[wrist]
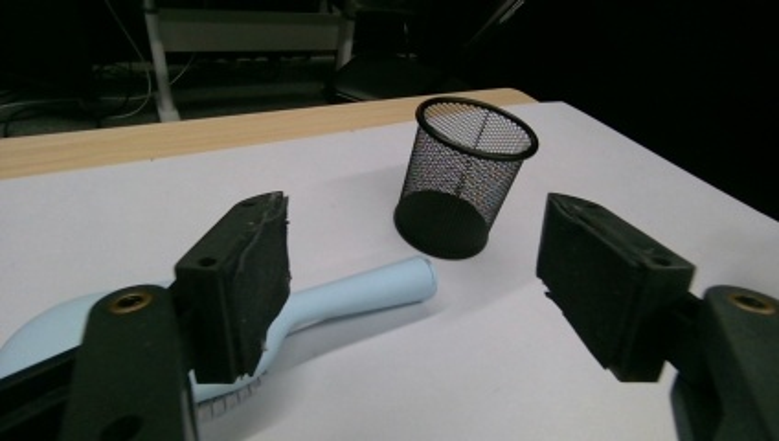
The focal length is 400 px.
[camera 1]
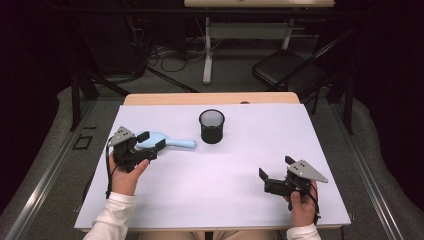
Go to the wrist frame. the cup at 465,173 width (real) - 7.4 centimetres
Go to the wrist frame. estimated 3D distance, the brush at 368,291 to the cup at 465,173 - 10.1 centimetres
